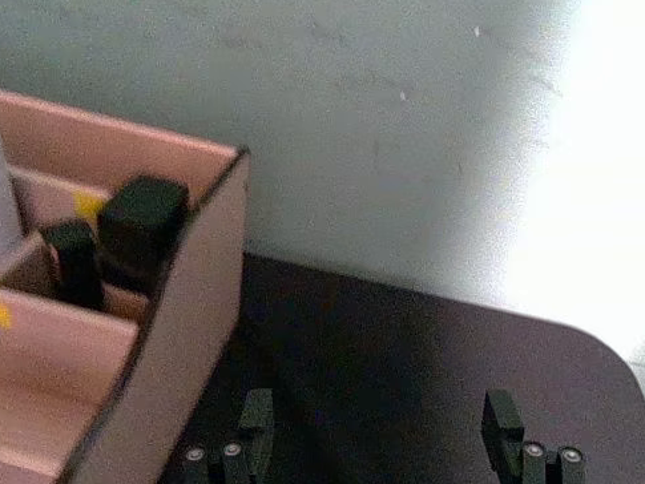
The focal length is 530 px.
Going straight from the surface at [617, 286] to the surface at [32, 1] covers 48.1 centimetres.
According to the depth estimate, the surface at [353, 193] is 40.5 centimetres from the camera.
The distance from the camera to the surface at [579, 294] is 42.0 centimetres.
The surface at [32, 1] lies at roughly 36.5 centimetres from the camera.
